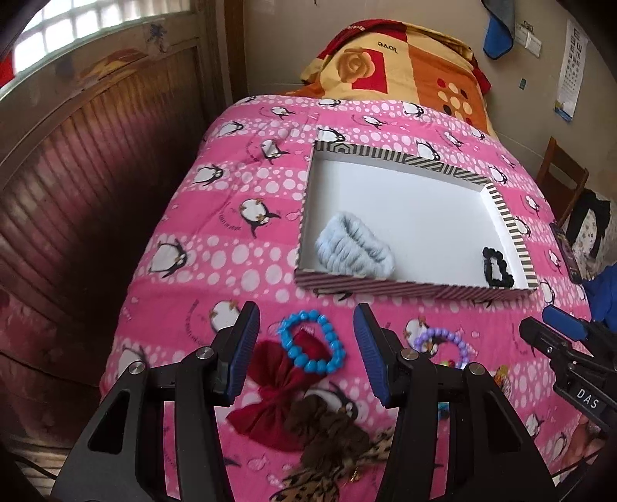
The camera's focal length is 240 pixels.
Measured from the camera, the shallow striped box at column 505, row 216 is 11 inches away.
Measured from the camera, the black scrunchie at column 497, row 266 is 10 inches away.
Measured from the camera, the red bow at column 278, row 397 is 6 inches away.
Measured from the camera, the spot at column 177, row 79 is 14 inches away.
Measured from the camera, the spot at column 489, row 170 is 15 inches away.
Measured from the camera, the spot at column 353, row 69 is 18 inches away.
